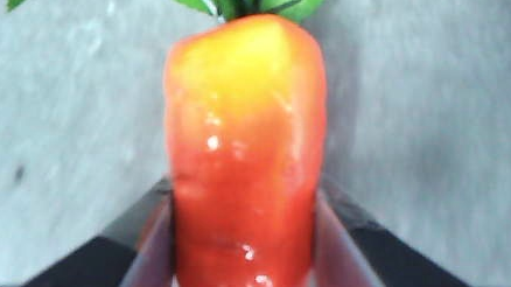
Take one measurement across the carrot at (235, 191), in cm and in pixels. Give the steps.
Physical span ~ 3.1 cm
Endpoints: (174, 193), (314, 189)
Span in pixels = sqrt((314 - 174)**2 + (193 - 189)**2) = 140 px
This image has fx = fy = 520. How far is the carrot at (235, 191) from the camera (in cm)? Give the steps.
Depth = focal length * physical span / span in pixels = 520 * 3.1 / 140 = 11.5 cm
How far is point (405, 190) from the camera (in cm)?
14.1
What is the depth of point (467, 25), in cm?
14.8
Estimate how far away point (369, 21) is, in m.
0.15
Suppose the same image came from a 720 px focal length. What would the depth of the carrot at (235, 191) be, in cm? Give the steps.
Depth = focal length * physical span / span in pixels = 720 * 3.1 / 140 = 15.9 cm
